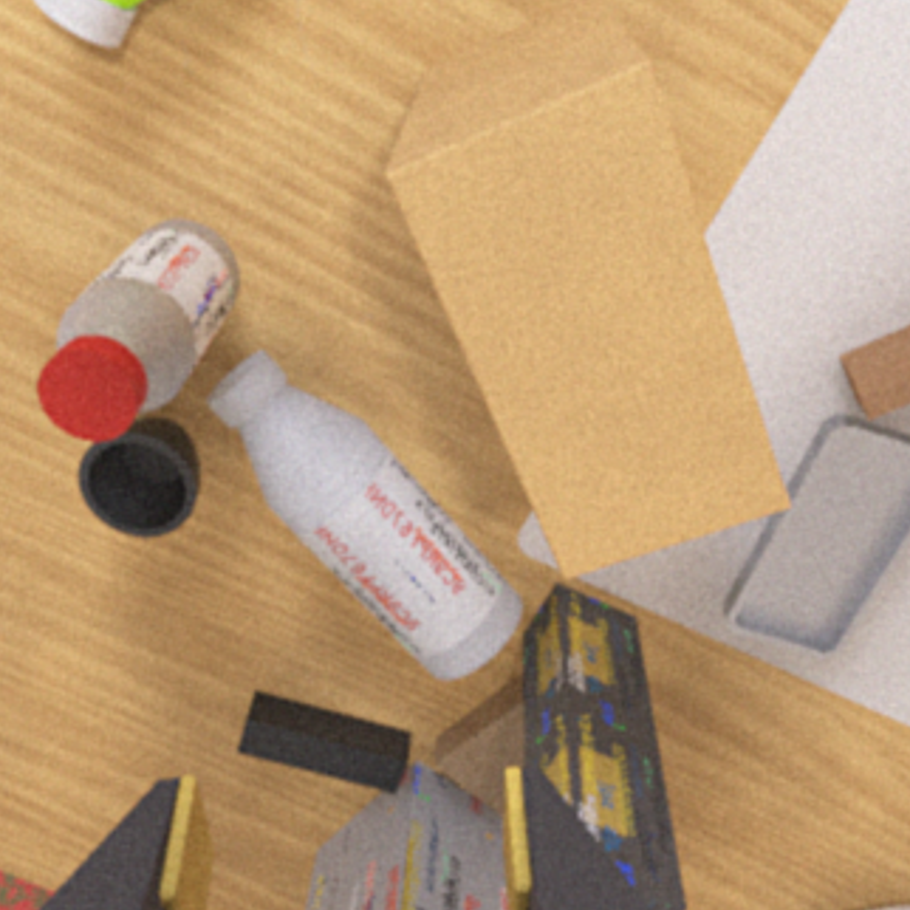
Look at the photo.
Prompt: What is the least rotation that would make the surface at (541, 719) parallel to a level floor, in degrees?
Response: 90

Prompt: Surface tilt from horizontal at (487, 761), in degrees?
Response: 0

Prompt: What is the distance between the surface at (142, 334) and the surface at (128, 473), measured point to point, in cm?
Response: 13.7

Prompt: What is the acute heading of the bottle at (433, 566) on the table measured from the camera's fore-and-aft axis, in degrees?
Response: 43

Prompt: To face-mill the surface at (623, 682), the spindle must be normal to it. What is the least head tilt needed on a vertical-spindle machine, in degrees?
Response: 90

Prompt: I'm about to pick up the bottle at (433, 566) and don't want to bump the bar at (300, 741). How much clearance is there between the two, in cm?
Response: 6.4

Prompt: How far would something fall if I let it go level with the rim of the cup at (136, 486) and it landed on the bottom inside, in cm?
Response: 2.8

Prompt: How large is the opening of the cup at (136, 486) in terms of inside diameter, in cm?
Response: 4.0

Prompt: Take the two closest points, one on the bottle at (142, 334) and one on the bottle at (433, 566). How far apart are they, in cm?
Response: 1.7

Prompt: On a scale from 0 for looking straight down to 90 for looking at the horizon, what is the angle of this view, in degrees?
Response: 28

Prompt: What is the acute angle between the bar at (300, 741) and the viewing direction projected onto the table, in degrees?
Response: 77

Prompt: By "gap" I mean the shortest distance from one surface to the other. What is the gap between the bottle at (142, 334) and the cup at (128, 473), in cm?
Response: 3.4

